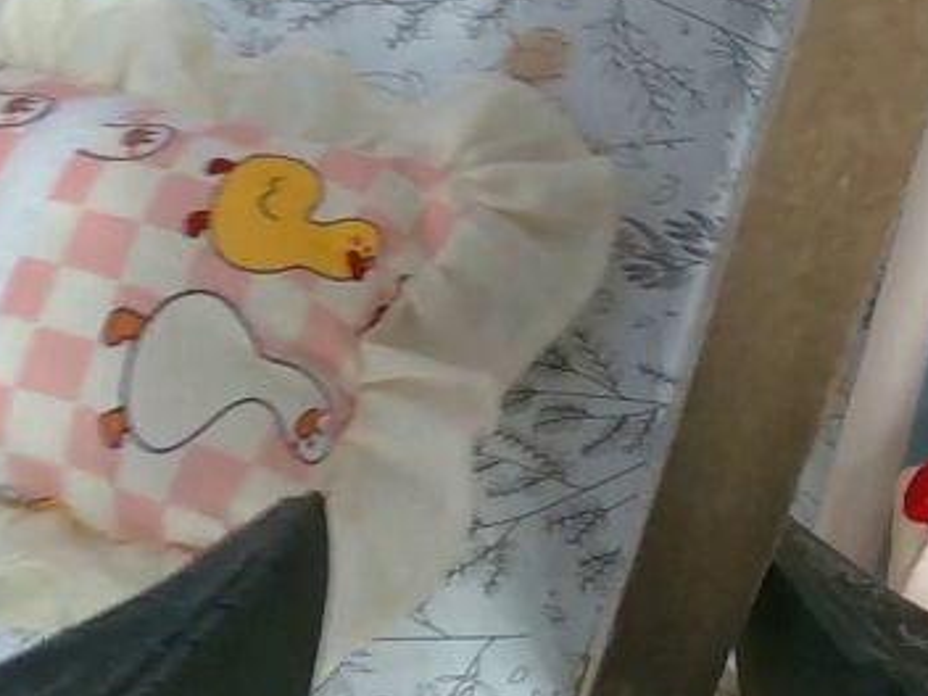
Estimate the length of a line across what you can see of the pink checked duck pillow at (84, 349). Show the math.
Physical size ≈ 18.0 cm
Edges: (1, 612), (188, 26)
Apparent size = √((188 - 1)² + (612 - 26)²) = 615 px
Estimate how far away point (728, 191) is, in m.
0.350
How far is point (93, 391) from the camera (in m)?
0.281
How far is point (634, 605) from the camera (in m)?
0.109
